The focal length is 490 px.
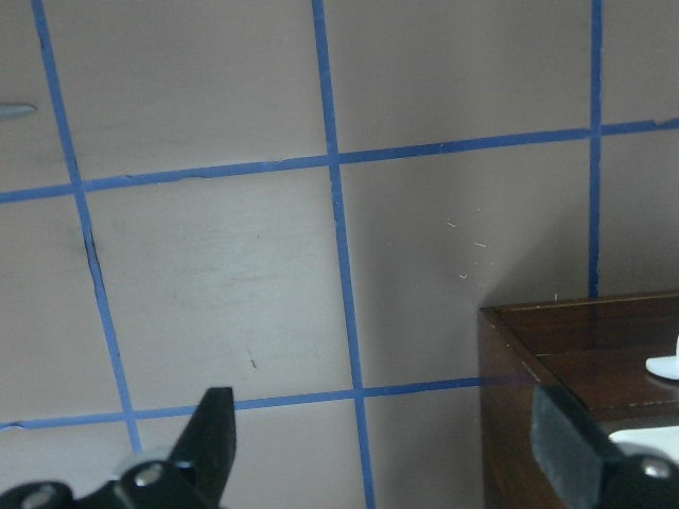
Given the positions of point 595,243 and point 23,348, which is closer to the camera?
point 595,243

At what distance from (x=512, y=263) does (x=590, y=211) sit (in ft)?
0.279

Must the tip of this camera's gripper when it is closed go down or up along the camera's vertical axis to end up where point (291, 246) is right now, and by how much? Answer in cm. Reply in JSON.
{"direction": "up", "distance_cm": 6.5}

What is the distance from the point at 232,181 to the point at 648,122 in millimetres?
382

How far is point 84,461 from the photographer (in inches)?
20.24

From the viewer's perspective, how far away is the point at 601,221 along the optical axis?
0.458m

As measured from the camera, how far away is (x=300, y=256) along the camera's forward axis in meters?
0.469

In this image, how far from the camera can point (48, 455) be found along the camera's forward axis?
51.4 centimetres

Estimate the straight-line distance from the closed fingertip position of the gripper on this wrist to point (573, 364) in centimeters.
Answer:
29.2

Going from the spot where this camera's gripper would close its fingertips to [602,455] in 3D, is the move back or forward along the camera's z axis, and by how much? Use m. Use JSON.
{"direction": "back", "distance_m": 0.049}

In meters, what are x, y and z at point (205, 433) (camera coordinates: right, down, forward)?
(-0.034, 0.044, 0.119)

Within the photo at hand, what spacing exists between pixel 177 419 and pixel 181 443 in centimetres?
42.9

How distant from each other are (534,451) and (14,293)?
1.669 feet

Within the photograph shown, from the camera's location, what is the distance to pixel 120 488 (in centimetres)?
9.7

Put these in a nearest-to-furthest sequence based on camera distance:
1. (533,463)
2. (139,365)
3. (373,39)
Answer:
(533,463), (373,39), (139,365)

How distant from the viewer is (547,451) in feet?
0.448

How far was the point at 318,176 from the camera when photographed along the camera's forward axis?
1.494ft

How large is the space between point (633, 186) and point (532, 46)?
159 mm

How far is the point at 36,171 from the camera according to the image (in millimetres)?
459

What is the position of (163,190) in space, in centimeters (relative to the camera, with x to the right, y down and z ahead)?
(-16.9, -5.9, 45.9)

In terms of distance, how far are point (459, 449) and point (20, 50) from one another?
566mm

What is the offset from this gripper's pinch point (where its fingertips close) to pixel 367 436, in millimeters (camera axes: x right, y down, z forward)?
(12, 129, 343)

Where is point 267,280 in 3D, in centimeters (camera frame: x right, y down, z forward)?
(-7.4, 2.6, 47.4)

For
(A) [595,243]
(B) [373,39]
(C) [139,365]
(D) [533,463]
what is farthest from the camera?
(C) [139,365]

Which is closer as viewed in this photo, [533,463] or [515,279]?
[533,463]

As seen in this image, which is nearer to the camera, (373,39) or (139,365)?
(373,39)

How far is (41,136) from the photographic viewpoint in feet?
1.486
